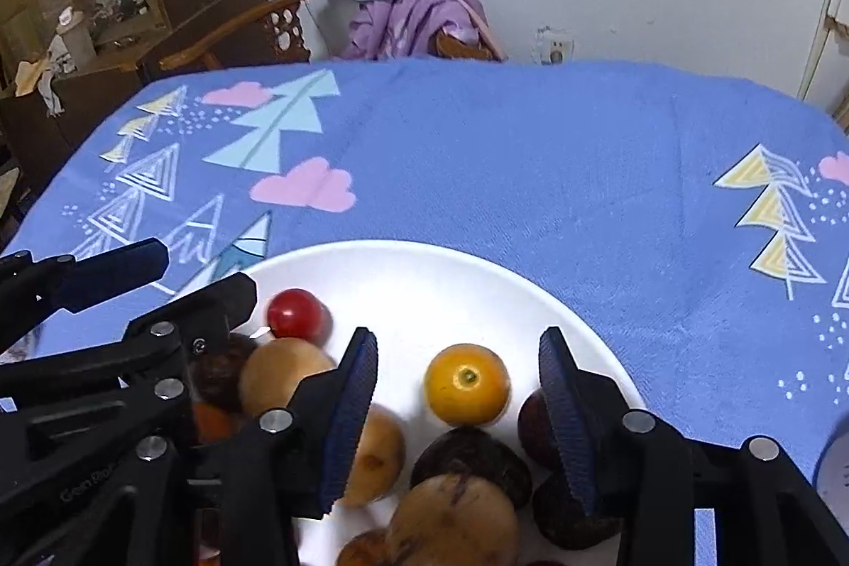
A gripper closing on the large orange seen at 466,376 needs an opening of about 3.5 cm.
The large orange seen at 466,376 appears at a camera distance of 16.8 cm.
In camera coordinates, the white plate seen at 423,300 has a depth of 21.4 cm.
